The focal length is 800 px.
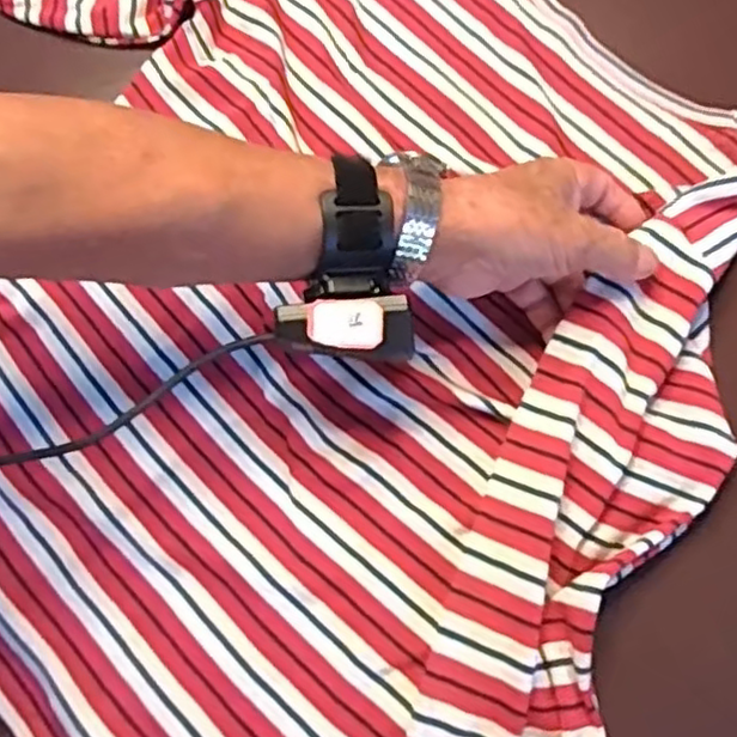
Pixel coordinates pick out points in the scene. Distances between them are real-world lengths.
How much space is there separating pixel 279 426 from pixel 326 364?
0.153ft

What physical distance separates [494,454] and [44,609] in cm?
26.5

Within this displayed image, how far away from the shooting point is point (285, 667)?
0.454 meters

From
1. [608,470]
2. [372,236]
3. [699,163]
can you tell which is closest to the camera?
[372,236]

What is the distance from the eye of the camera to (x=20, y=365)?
19.49 inches

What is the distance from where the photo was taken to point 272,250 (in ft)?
1.272

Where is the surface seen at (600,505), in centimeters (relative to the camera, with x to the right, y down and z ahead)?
(12.6, 7.2, 45.2)

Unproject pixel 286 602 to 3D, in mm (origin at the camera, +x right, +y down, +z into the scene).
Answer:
(-46, 127, 460)

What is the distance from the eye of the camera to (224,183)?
0.362m

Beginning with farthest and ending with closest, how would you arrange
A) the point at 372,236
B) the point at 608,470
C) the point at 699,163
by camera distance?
the point at 699,163
the point at 608,470
the point at 372,236

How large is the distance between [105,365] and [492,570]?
0.846 ft

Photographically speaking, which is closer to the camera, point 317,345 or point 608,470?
point 317,345

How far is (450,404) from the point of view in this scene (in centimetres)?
47.8

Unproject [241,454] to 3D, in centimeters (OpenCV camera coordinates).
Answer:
(-7.5, 4.8, 47.7)

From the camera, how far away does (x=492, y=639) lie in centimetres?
43.3

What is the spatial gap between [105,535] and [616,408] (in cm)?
29.7

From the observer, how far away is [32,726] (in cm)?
45.0

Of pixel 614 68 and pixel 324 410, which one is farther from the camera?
pixel 614 68

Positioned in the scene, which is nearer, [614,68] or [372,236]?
[372,236]

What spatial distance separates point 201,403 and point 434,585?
0.547ft

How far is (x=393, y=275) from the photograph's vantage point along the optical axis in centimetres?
41.7

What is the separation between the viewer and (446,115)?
1.752 ft

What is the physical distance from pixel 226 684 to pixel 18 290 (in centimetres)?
26.4
